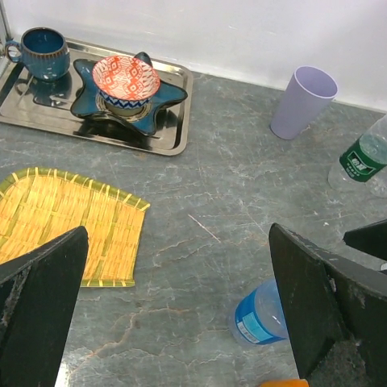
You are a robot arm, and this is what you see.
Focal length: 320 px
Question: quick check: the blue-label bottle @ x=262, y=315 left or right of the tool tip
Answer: right

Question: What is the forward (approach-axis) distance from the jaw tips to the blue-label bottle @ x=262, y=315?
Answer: 0.032 m

